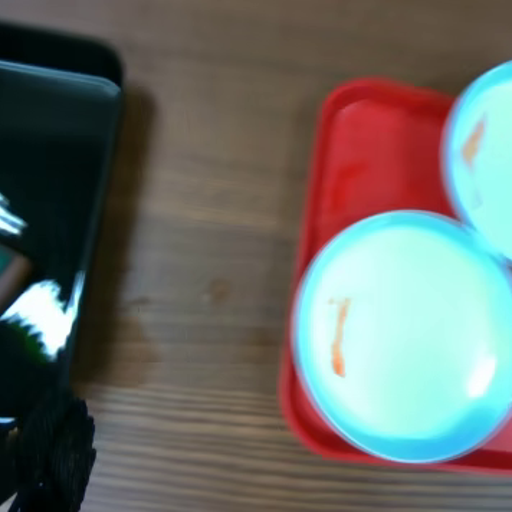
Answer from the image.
The dirty plate at [413, 348] lies at roughly 363 mm from the camera.
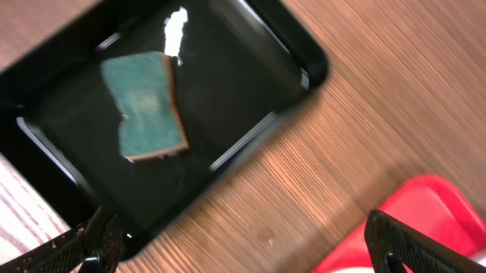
The green scouring sponge lies at roughly 220 mm from the camera.
